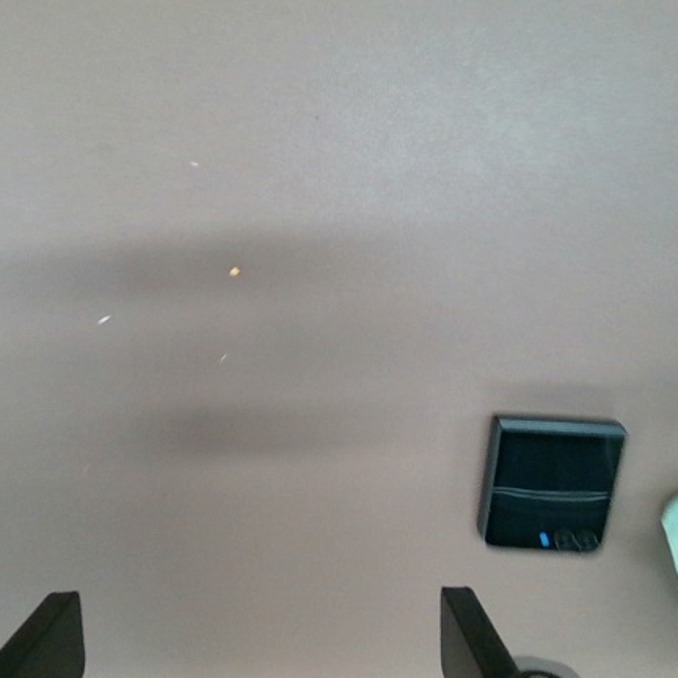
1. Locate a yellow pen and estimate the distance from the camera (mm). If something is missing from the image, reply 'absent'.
absent
